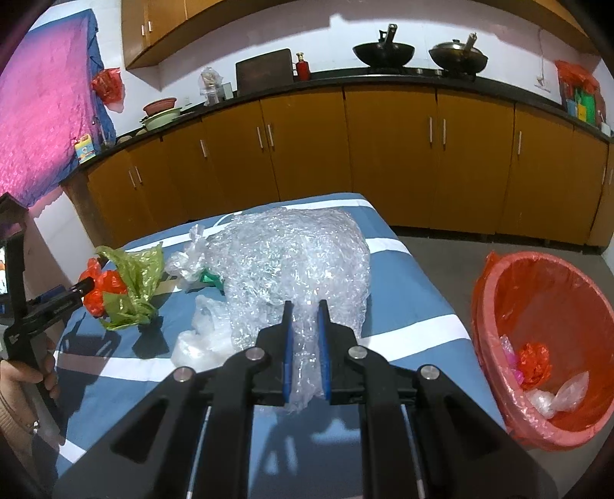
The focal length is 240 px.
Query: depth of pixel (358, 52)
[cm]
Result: approximately 80.9 cm
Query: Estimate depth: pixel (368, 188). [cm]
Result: approximately 101.6 cm
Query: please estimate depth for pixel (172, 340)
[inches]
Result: approximately 8.3 in
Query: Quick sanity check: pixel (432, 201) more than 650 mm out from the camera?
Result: yes
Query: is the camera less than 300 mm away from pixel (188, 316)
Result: yes
